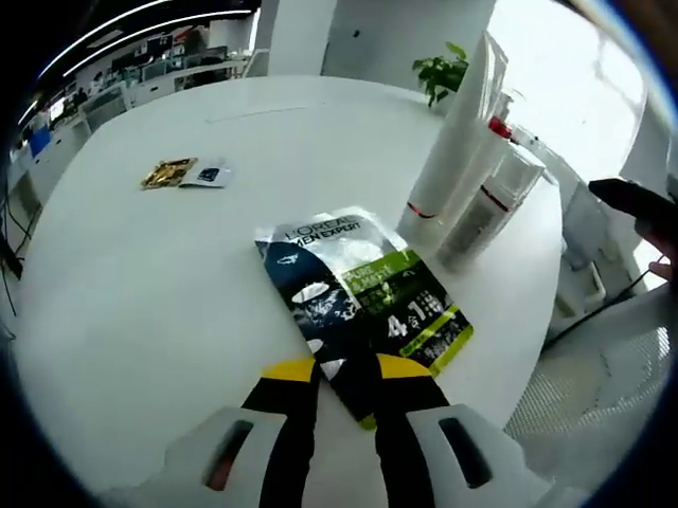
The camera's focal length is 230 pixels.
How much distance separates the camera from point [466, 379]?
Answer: 128mm
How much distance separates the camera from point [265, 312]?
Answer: 136mm
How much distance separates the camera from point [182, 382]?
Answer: 93mm
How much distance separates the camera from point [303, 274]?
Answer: 152mm
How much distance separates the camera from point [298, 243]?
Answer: 168mm
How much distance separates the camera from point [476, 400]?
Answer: 118mm
